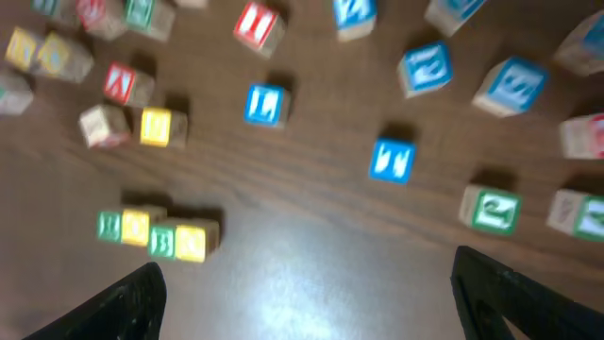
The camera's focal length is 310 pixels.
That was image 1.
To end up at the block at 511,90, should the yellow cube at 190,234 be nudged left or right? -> right
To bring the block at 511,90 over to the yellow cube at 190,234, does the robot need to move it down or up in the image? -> down
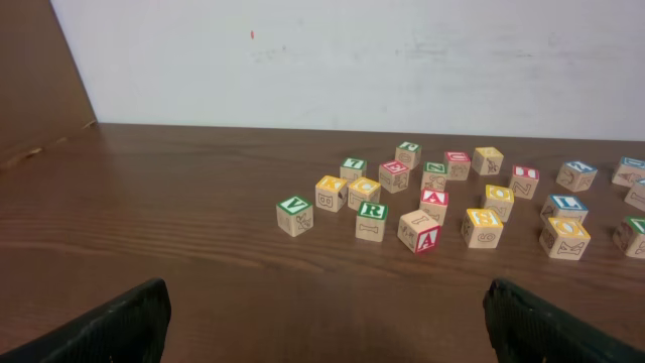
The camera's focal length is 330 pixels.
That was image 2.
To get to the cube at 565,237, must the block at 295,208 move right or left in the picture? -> right
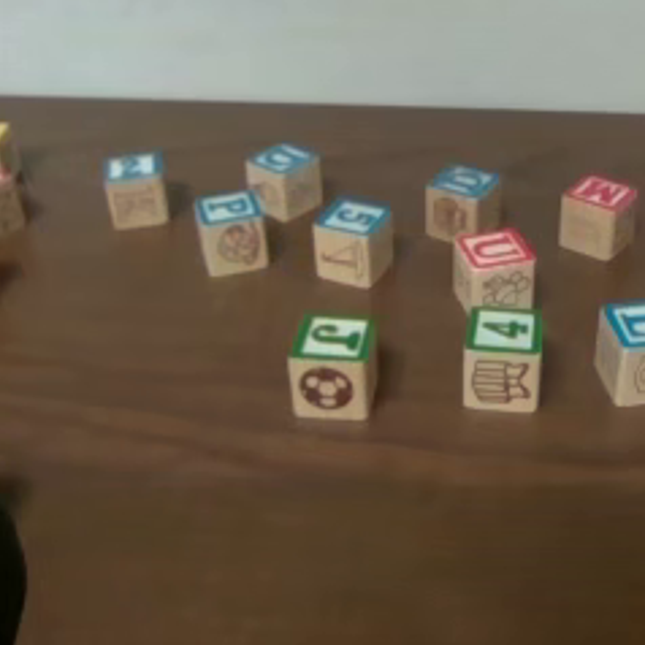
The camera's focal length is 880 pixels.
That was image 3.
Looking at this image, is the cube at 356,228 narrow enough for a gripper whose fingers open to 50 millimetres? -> yes
